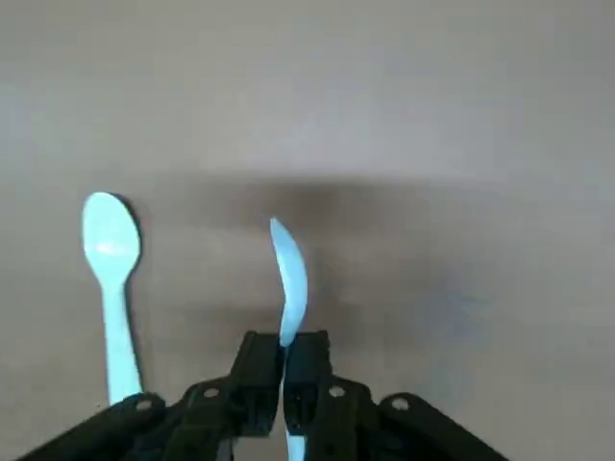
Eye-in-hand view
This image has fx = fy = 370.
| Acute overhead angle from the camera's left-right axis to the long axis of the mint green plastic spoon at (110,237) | 86 deg |
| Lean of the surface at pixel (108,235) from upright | 87 deg |
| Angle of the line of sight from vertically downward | 10 deg |
